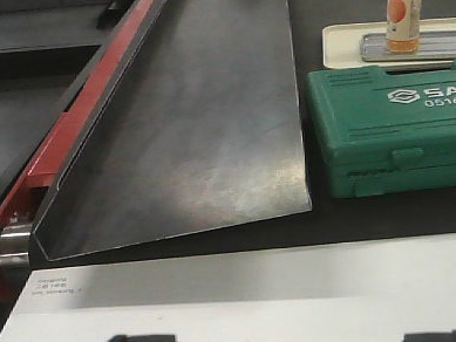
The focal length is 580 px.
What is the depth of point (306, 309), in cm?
61.3
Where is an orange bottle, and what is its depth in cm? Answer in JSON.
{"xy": [408, 40], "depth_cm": 108.5}
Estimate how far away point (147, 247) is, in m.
0.721
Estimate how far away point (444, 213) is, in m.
0.710
